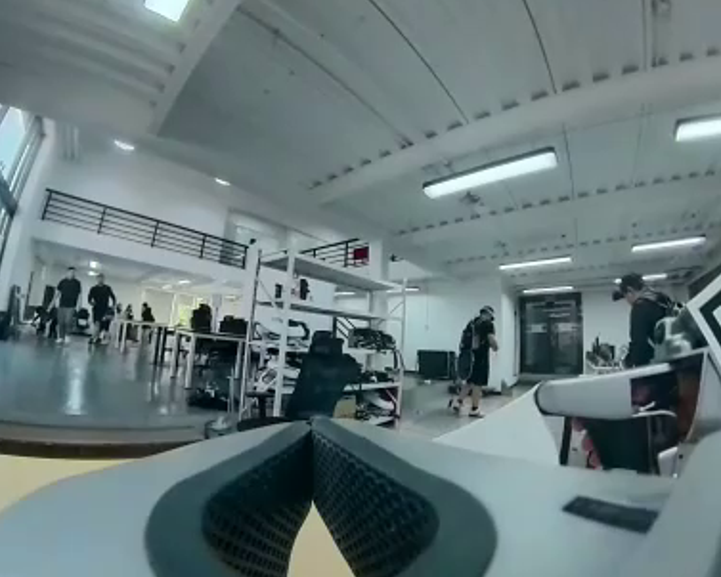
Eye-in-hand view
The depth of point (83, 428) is 139.9 centimetres.
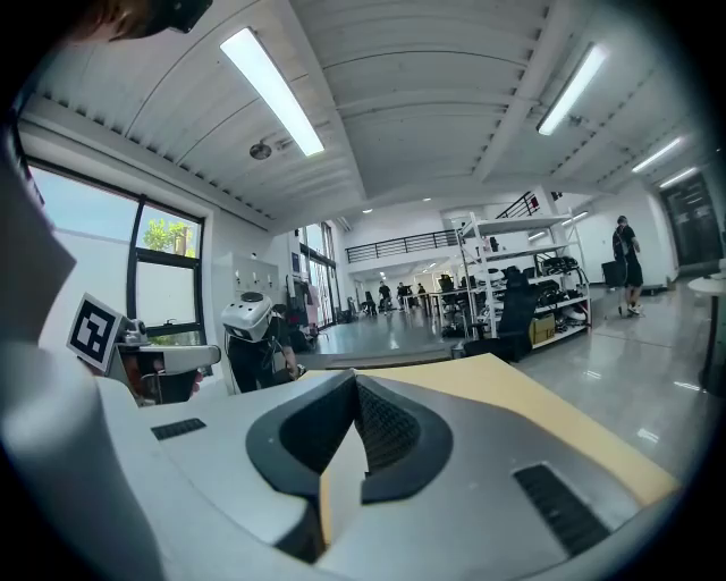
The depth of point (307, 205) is 272.1 centimetres.
